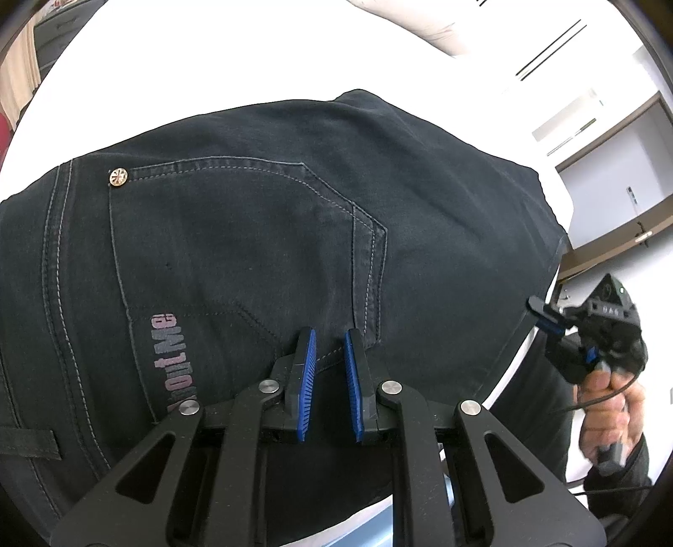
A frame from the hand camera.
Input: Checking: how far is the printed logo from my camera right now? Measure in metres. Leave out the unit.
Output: 0.091
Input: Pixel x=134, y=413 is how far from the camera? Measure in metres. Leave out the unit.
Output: 0.076
